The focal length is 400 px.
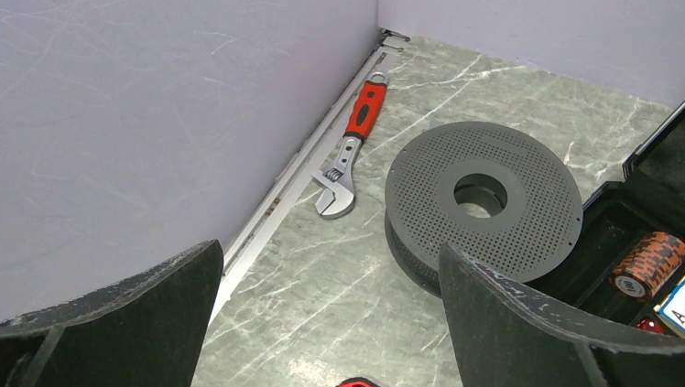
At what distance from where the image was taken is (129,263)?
37.7 centimetres

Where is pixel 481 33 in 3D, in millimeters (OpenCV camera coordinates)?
(211, -243, 603)

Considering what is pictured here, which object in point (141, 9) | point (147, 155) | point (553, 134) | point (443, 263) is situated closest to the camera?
point (443, 263)

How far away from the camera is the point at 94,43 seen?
273 millimetres

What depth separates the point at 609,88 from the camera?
0.560 metres

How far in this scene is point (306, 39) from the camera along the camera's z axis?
50.1 centimetres

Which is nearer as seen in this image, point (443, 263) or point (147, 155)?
point (443, 263)

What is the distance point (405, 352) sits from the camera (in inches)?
15.56

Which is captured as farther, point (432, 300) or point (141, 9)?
point (432, 300)

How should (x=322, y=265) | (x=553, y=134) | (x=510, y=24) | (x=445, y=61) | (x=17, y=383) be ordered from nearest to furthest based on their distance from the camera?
1. (x=17, y=383)
2. (x=322, y=265)
3. (x=553, y=134)
4. (x=510, y=24)
5. (x=445, y=61)

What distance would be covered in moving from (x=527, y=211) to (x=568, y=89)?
0.912 ft

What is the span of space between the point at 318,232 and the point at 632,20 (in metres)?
0.468

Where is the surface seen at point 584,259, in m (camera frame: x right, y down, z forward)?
(0.260, 0.071, 0.418)

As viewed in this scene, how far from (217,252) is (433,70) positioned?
54.0 centimetres

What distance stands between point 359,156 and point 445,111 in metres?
0.144

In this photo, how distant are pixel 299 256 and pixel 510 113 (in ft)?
1.150

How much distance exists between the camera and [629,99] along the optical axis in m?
0.548

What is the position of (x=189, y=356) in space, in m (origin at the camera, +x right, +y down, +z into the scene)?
(-0.047, 0.049, 0.118)

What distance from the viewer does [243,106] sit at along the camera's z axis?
440 mm

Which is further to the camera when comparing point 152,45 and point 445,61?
point 445,61

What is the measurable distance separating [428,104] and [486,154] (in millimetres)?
163

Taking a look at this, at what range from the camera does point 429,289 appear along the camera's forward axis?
1.390 feet

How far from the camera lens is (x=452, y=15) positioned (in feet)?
1.984
